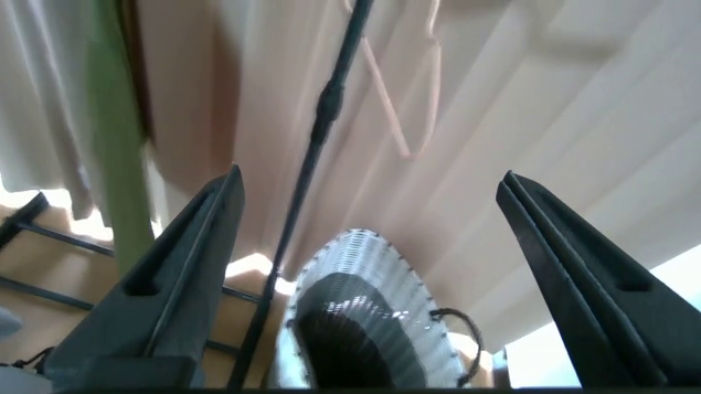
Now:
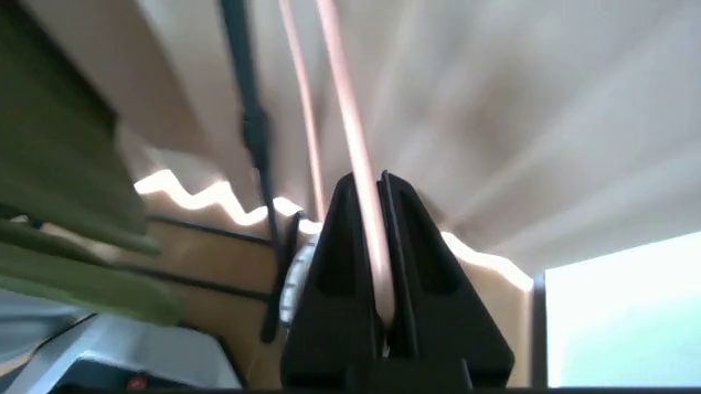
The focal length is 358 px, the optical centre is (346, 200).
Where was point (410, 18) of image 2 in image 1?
[424, 73]
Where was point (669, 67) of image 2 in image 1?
[587, 133]
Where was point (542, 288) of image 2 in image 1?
[504, 368]
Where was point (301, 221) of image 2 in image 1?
[278, 280]
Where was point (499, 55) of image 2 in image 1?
[480, 110]
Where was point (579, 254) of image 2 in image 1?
[535, 323]
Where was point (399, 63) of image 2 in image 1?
[409, 109]
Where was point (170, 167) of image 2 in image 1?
[166, 204]
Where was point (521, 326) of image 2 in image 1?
out of view
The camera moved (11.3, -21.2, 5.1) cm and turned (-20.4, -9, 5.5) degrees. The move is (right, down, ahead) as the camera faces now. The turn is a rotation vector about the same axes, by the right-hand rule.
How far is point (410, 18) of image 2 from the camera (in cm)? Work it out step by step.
In image 1: (424, 73)
Lens distortion: small
Without the rotation = (424, 73) rotated by (20.4, 9, -5.5) degrees = (489, -126)
Parallax in y = -126 - 18 = -144 px
Pixels from centre = -126 - 200 = -326 px
Depth = (focal length * move down - pixels from centre * move ahead) / parallax = (358 * (-21.2) - (-326) * 5.1) / (-144) = (-7589.6 - (-1662.6)) / (-144) = -5927 / (-144) = 41.2 cm
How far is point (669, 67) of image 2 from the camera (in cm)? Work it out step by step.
In image 1: (587, 133)
Lens distortion: small
Without the rotation = (587, 133) rotated by (20.4, 9, -5.5) degrees = (717, -74)
Parallax in y = -74 - 67 = -141 px
Pixels from centre = -74 - 200 = -274 px
Depth = (focal length * move down - pixels from centre * move ahead) / parallax = (358 * (-21.2) - (-274) * 5.1) / (-141) = (-7589.6 - (-1397.4)) / (-141) = -6192.2 / (-141) = 43.9 cm
